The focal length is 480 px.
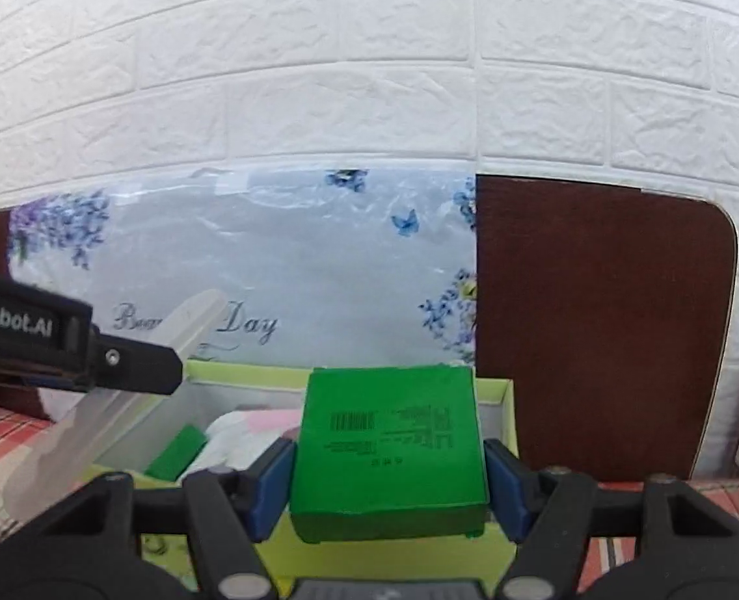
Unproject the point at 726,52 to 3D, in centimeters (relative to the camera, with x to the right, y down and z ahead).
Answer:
(29.0, -21.1, 27.7)

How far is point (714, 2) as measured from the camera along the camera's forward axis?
0.877ft

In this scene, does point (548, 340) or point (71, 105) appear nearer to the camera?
point (548, 340)

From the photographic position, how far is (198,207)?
0.374m

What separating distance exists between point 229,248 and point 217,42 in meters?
0.183

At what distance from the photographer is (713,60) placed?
283 mm

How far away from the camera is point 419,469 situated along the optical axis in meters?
0.123

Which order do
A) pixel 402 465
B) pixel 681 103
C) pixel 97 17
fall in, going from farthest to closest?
pixel 97 17 > pixel 681 103 > pixel 402 465

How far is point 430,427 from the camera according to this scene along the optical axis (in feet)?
0.441

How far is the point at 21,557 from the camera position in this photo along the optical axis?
5.0 cm

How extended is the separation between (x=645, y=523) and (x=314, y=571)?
0.205m

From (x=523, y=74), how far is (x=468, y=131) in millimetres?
64

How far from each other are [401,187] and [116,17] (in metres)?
0.341

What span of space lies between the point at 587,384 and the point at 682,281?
11.2 centimetres

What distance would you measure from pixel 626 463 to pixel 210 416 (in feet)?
1.211

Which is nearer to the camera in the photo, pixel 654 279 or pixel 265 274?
pixel 654 279

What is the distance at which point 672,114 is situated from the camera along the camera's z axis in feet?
1.000

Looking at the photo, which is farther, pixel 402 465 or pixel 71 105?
pixel 71 105

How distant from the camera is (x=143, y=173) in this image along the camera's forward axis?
404 mm

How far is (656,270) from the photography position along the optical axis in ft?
1.035

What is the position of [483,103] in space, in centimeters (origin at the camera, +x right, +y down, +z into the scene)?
(8.4, -14.9, 33.6)

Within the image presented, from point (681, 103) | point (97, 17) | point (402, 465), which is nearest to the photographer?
point (402, 465)

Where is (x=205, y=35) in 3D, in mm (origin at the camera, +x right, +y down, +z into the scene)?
(-143, -233, 361)
